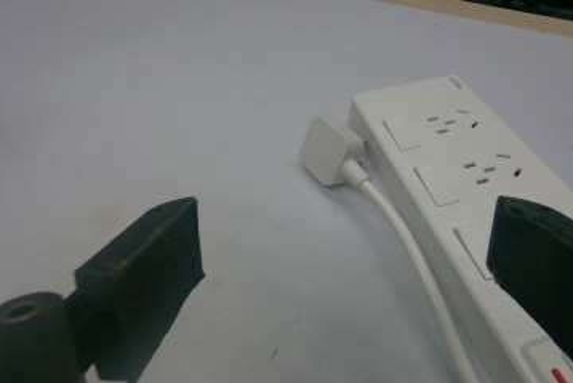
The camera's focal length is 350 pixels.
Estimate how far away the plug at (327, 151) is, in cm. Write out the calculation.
Real size ≈ 3.8 cm
Edges: (312, 173), (347, 125)
Size in the image = sqrt((347 - 312)^2 + (173 - 125)^2) = 59 px
Depth = focal length * real size / size in the image = 350 * 3.8 / 59 = 22.5 cm
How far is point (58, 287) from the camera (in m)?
0.19
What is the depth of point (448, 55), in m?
0.33
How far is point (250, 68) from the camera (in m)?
0.32
